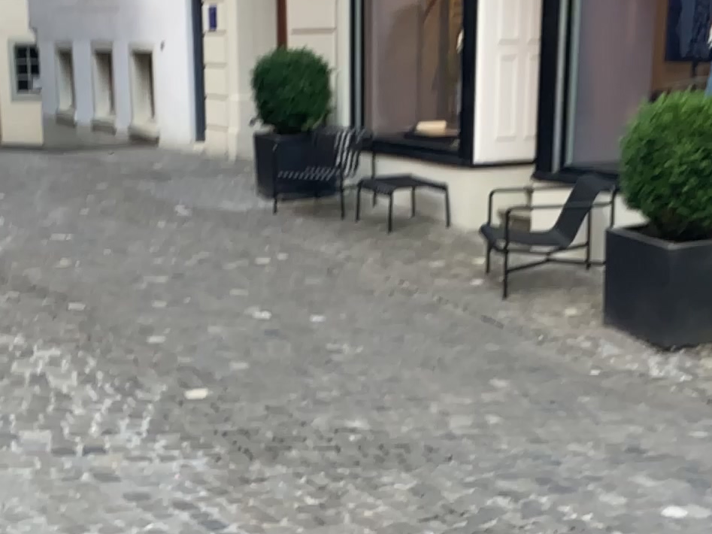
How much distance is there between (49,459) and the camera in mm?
4344

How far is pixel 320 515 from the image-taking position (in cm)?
402

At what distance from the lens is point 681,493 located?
4.71 metres

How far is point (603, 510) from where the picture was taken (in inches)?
173

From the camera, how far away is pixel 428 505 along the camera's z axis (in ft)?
13.9
